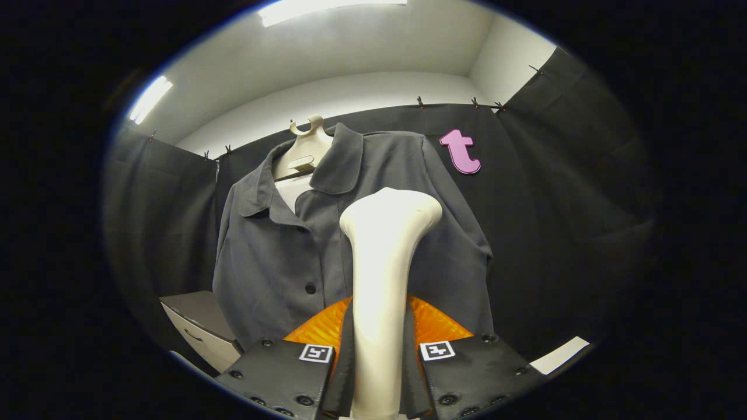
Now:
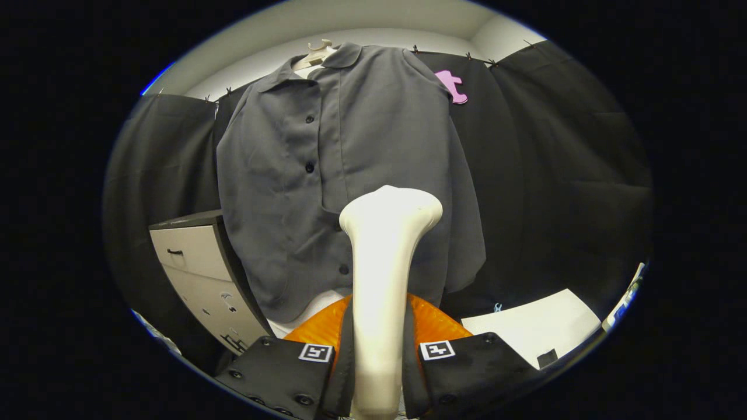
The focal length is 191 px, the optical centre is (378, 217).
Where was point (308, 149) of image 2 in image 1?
hidden
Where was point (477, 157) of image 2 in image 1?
[494, 233]
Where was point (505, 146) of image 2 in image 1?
[522, 214]
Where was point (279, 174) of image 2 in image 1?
hidden
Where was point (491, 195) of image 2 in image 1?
[509, 271]
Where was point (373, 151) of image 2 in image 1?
hidden
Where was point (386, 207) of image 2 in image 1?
moved
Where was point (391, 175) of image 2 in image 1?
hidden
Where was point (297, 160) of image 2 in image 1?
hidden
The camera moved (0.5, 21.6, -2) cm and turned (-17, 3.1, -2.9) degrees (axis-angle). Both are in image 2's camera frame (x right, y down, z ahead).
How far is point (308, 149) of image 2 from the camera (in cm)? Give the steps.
In image 1: hidden, so can't triangulate
Depth ≈ 26.2 cm
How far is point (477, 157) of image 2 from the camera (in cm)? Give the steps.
In image 1: (494, 233)
Lens distortion: too large to triangulate
Depth ≈ 80.0 cm
